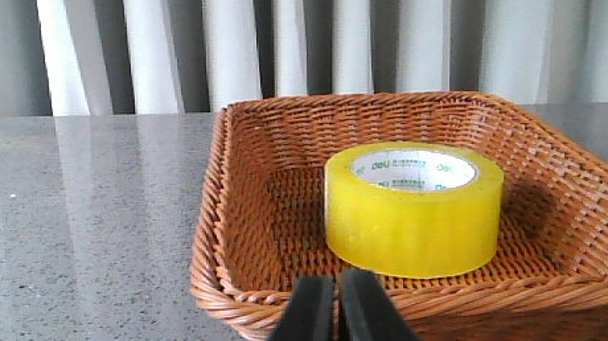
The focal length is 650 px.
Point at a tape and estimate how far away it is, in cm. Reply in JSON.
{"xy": [413, 208], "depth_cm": 35.8}
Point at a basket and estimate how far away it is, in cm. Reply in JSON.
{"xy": [600, 262], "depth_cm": 36.3}
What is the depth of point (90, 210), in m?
0.50
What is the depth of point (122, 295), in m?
0.38
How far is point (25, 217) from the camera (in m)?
0.49
